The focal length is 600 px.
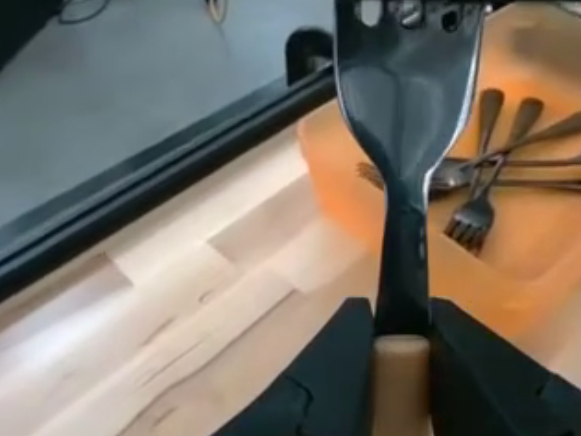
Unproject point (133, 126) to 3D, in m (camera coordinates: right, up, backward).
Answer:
(-0.506, 0.298, -2.007)

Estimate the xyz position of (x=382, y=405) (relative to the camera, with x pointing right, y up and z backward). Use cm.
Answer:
(1.4, -2.8, -9.0)

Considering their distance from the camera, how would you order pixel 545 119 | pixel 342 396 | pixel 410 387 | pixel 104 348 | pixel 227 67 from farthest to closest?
1. pixel 227 67
2. pixel 545 119
3. pixel 104 348
4. pixel 410 387
5. pixel 342 396

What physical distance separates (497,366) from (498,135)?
16.15 inches

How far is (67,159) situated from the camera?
1.920m

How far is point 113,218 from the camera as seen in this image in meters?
0.423

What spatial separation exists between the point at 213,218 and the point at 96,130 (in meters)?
1.707

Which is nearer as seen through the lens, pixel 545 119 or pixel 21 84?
pixel 545 119

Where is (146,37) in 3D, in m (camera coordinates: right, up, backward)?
(-0.560, 0.708, -2.410)

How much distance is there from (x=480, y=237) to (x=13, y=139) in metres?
1.946

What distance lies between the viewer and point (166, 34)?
7.945ft

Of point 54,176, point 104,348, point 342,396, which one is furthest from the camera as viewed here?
point 54,176

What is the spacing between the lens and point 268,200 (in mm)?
432

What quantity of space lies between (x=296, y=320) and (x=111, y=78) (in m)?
2.060

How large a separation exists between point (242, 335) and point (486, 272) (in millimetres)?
146

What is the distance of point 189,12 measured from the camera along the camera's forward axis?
100.27 inches

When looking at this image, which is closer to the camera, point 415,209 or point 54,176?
point 415,209

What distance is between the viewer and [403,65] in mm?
102

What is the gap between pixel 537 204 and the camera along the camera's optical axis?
0.401 metres

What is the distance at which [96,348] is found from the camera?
36.2 cm

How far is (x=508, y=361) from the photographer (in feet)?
0.254

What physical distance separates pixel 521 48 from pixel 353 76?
44.9cm

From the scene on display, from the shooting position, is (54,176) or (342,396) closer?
(342,396)
